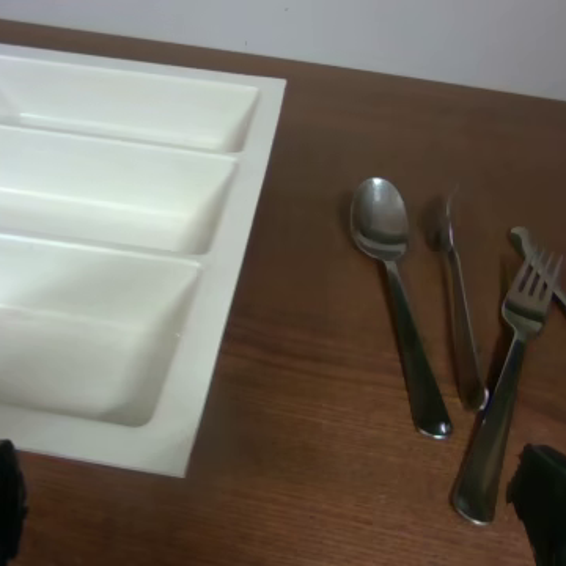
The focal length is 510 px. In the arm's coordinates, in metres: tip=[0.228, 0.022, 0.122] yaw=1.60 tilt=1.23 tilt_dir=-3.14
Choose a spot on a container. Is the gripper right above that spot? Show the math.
Container: pixel (228, 280)
Spot straight below the gripper: below the image
Offset right in the image ≈ -0.014 m
Offset up in the image ≈ 0.133 m
Image right, in the arm's axes = (cos(yaw), sin(yaw)) = (cos(1.60), sin(1.60)) = (-0.029, 1.000)
Image up, in the arm's axes = (-sin(yaw), cos(yaw)) = (-1.000, -0.029)
Move = offset right · image right + offset up · image up = -0.014 · (-0.029, 1.000) + 0.133 · (-1.000, -0.029) = (-0.133, -0.018) m
Target = tip + move = (0.228, 0.022) + (-0.133, -0.018) = (0.095, 0.004) m
Length of the move = √((-0.133)² + (-0.018)²) = 0.134 m
Lined up (within 0.02 m)? 0.134 ≥ 0.02, so no
